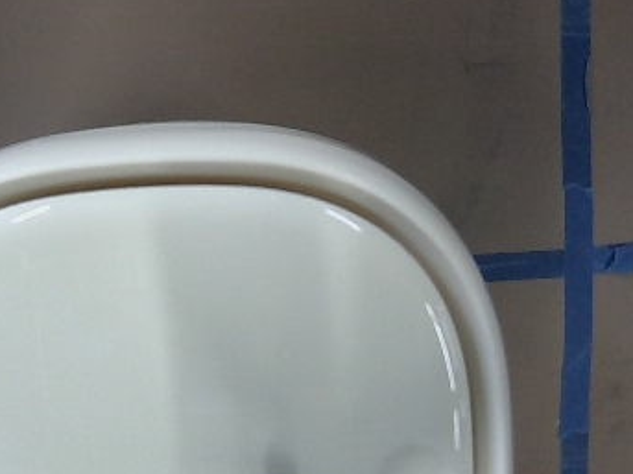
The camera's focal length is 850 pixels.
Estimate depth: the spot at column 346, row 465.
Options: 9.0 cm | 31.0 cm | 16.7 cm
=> 16.7 cm
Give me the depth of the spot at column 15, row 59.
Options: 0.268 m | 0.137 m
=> 0.268 m
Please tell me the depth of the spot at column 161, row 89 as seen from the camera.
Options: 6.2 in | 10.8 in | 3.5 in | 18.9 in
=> 10.8 in
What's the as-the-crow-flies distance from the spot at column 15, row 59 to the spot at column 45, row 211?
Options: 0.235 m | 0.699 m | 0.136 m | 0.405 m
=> 0.136 m
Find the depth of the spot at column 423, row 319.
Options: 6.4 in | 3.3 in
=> 6.4 in
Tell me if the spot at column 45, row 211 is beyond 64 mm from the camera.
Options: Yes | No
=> Yes
